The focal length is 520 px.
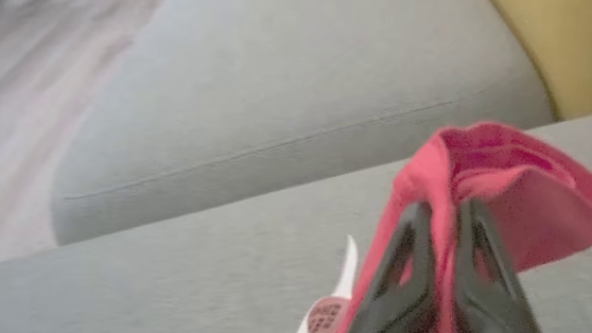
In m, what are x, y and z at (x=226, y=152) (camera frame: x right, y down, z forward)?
(-0.066, -0.014, 0.557)

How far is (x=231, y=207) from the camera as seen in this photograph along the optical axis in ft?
1.45

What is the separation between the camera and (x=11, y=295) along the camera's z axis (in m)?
0.43

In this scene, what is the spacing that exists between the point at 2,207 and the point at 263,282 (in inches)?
49.43

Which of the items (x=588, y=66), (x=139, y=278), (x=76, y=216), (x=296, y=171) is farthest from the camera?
(x=76, y=216)

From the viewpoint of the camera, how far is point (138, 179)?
58.0 cm

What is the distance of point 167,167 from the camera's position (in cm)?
57.4

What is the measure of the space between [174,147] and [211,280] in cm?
25.8

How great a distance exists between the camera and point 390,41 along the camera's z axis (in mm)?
589

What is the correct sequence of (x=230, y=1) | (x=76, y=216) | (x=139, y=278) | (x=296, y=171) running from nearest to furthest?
(x=139, y=278) → (x=296, y=171) → (x=76, y=216) → (x=230, y=1)

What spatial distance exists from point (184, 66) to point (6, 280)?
0.33 m

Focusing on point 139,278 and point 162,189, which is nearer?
point 139,278

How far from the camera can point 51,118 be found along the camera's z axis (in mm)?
1742

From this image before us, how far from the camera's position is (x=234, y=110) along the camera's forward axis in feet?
1.92

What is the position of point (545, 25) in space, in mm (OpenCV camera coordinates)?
(253, -147, 499)

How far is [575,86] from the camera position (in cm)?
47.2

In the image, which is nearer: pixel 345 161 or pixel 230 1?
pixel 345 161

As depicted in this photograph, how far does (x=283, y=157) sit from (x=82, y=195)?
0.21 m

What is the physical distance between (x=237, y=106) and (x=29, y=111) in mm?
1457

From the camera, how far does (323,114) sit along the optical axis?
538 mm

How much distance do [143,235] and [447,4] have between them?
44.0cm

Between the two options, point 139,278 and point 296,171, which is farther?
point 296,171

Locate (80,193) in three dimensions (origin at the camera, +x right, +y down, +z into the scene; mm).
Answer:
(-211, 28, 601)
